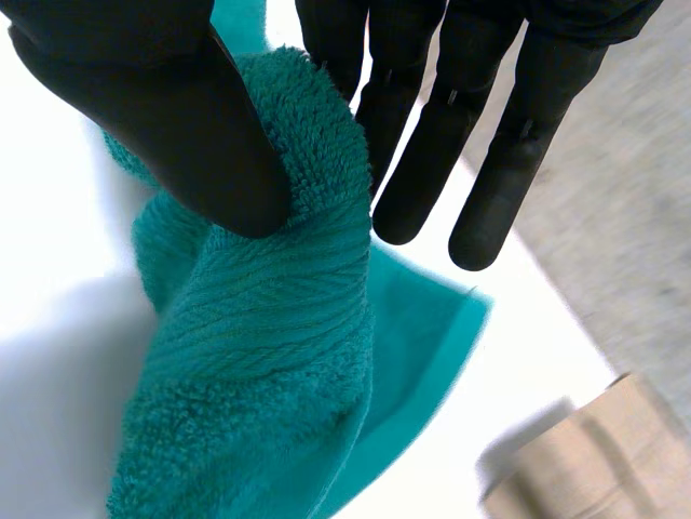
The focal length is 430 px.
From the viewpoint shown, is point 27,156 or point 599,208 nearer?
point 27,156

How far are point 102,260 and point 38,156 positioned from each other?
0.198ft

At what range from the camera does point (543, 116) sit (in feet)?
0.368

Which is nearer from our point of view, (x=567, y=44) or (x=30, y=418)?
(x=567, y=44)

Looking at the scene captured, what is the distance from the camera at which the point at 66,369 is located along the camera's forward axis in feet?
0.450

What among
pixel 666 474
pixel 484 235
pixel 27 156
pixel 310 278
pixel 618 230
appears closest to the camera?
pixel 310 278

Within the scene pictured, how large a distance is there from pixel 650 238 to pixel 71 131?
0.584 m

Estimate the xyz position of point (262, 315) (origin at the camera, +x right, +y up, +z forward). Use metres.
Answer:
(-0.017, -0.013, 0.092)

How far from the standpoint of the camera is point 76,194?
0.183 m

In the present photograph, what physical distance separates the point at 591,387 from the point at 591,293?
0.153 m

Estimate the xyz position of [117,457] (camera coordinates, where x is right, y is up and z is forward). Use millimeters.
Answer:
(-72, -65, 136)

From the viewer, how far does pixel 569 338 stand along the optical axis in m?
0.485

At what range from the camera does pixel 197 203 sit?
2.96 inches

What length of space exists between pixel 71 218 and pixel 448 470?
0.226 m

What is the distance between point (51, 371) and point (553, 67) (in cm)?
16.7

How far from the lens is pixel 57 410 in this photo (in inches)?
5.11

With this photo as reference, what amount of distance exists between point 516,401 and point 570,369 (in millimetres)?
150

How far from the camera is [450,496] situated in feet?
0.741

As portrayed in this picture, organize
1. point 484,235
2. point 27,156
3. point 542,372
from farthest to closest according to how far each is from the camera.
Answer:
point 542,372
point 27,156
point 484,235

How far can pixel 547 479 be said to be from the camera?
208mm

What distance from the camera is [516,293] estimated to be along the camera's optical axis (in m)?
0.456

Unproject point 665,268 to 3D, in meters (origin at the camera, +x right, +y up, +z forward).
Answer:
(0.384, -0.015, 0.499)

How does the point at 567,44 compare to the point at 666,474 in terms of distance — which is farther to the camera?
the point at 666,474
